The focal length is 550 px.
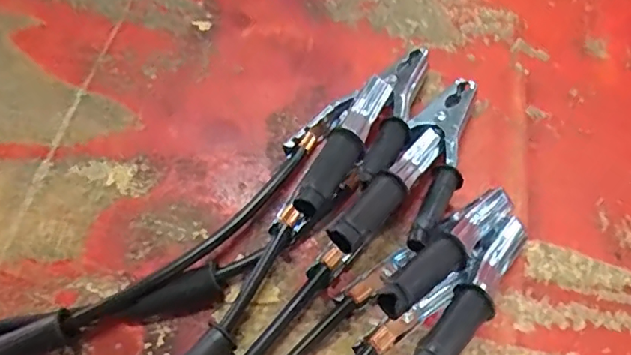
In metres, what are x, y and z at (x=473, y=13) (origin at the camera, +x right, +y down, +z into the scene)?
(0.138, -0.143, 0.483)

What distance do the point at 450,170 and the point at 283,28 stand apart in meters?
0.194

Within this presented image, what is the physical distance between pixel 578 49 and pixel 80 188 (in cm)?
41.2

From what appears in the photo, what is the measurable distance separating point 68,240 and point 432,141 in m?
0.262

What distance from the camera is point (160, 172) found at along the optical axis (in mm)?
403

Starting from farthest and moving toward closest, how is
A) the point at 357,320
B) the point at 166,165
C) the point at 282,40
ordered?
1. the point at 282,40
2. the point at 166,165
3. the point at 357,320

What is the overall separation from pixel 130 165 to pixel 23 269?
9.9cm

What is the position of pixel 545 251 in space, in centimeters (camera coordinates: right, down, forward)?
(15.7, 5.0, 37.9)

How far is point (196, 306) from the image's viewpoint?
1.166 feet

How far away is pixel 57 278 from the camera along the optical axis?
365 millimetres

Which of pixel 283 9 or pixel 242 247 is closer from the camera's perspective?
pixel 242 247

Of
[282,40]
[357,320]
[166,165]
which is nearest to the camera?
[357,320]

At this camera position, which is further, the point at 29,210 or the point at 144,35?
the point at 144,35

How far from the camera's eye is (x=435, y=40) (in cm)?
46.5

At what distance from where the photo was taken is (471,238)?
0.342 m

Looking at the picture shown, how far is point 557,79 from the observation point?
45.0 cm

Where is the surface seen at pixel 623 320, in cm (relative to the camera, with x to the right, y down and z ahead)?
(19.8, 9.2, 35.6)

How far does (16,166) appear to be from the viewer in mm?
402

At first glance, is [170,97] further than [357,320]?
Yes

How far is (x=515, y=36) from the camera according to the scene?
1.542 ft

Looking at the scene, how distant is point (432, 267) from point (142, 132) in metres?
0.245

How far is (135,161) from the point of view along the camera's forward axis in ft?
1.330

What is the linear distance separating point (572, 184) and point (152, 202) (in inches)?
11.93
